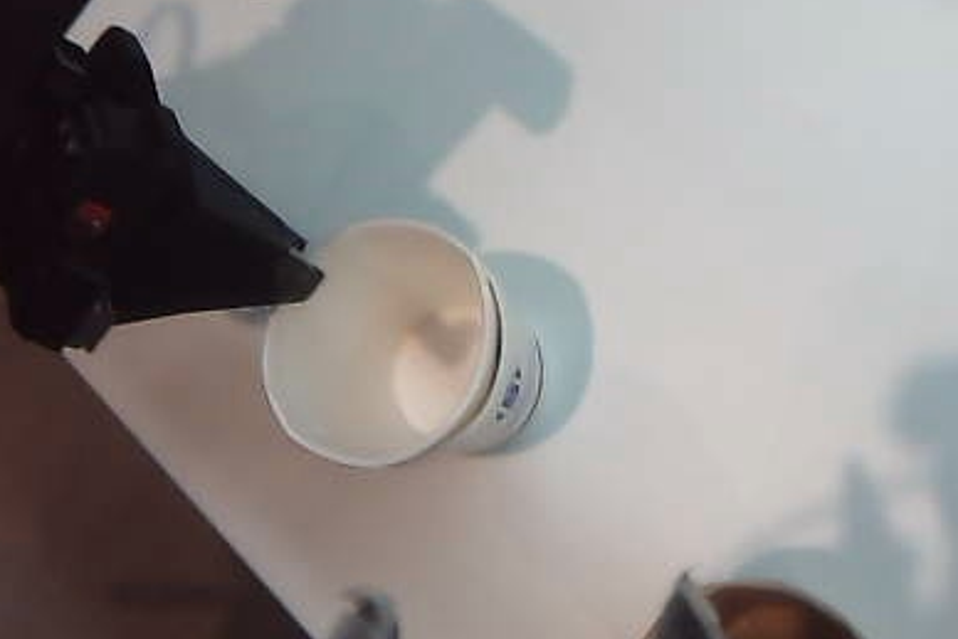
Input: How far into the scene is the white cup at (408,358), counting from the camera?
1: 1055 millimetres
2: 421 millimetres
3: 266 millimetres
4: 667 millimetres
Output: 2
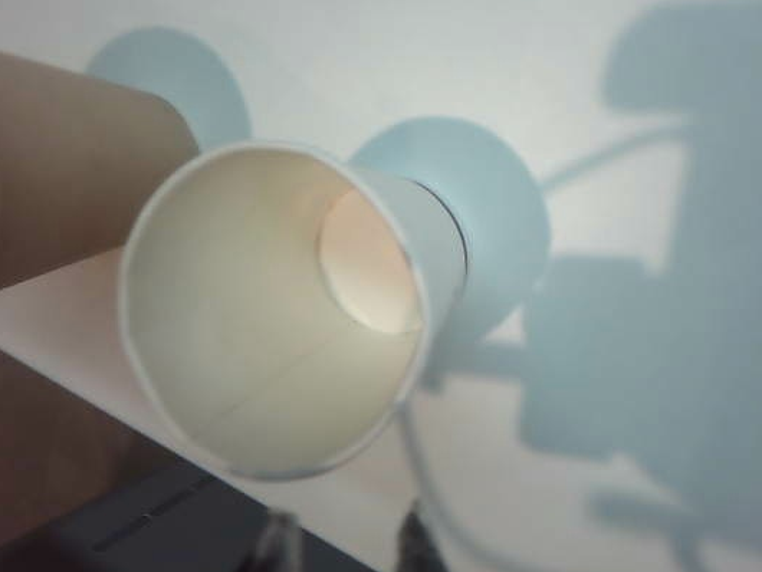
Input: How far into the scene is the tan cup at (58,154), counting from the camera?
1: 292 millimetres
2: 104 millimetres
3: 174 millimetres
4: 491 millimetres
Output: 3
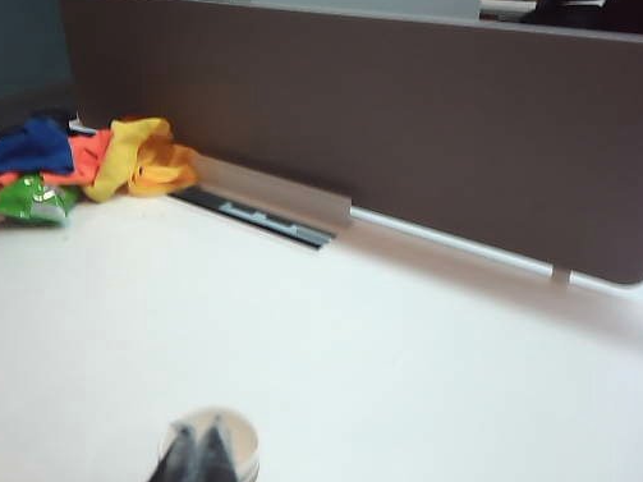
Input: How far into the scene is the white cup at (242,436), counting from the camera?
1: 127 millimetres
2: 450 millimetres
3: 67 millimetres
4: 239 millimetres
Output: 2
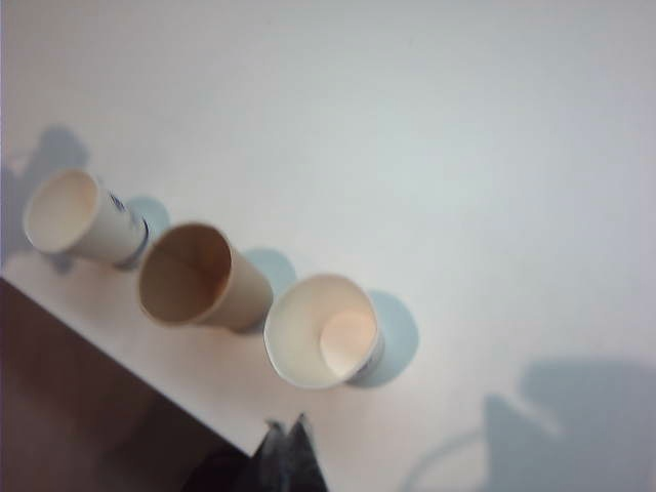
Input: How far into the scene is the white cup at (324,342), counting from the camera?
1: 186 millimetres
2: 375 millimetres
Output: 2
